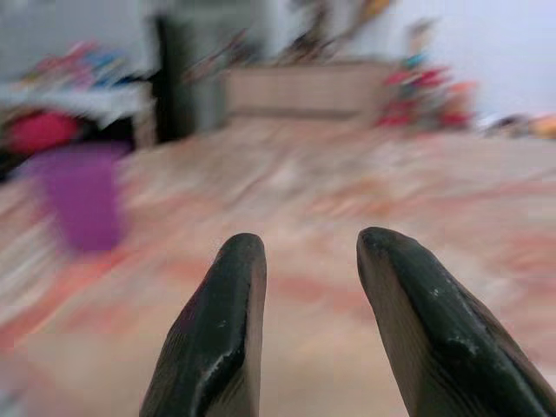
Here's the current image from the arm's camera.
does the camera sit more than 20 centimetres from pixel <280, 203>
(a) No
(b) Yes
(b)
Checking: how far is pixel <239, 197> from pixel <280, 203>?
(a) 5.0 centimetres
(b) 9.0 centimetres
(a)
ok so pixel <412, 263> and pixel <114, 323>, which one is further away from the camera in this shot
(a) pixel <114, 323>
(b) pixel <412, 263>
(a)
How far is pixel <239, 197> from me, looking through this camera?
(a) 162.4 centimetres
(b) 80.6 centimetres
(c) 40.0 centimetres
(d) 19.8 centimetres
(c)
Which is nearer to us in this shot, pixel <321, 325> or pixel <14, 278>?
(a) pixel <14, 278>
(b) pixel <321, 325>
(b)
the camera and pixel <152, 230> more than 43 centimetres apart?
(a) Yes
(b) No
(b)
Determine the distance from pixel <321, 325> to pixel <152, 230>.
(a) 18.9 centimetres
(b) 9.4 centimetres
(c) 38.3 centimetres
(a)
